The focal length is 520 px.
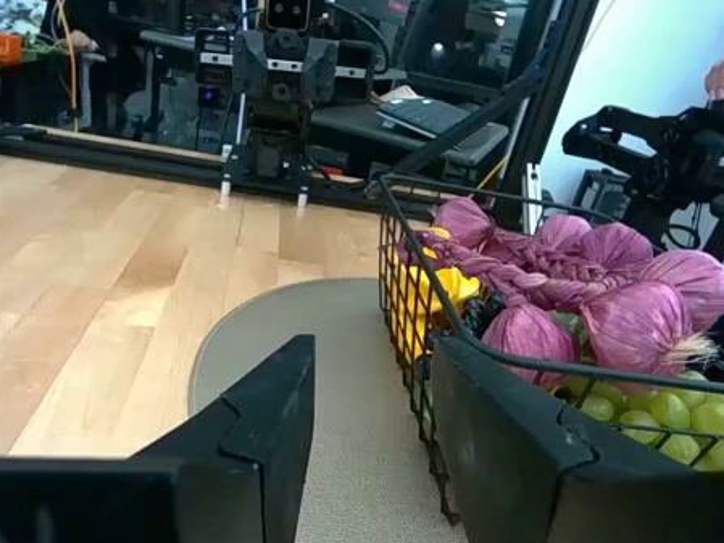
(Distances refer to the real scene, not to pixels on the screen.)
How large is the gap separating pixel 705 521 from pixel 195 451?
4.9 centimetres

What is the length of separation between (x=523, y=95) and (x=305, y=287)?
405 millimetres

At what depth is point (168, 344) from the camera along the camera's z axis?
1.242 feet

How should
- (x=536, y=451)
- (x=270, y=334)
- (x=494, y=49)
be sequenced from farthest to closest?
(x=494, y=49) → (x=270, y=334) → (x=536, y=451)

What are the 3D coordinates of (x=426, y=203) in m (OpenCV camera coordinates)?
(0.092, -0.099, 0.770)

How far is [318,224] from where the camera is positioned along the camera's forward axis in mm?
663

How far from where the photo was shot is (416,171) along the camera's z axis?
791 mm

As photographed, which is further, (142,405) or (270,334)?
(270,334)

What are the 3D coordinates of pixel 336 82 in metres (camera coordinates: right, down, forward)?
(-0.029, -0.205, 0.566)

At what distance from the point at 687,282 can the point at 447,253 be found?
138 mm

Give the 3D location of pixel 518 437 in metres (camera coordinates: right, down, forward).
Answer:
(0.020, 0.021, 0.068)

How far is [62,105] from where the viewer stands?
1.96 metres

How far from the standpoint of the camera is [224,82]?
0.53 metres

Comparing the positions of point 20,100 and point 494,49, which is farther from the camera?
point 494,49

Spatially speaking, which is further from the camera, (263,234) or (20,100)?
(20,100)

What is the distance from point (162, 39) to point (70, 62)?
47.79 inches

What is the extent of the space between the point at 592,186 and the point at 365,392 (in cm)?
272.1

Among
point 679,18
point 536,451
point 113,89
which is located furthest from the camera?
point 113,89

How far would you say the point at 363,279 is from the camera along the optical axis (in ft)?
1.80

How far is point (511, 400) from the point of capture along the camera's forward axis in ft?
0.24

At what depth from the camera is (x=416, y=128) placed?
2.973 ft

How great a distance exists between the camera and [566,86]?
673 mm

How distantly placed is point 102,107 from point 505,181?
87.07 inches
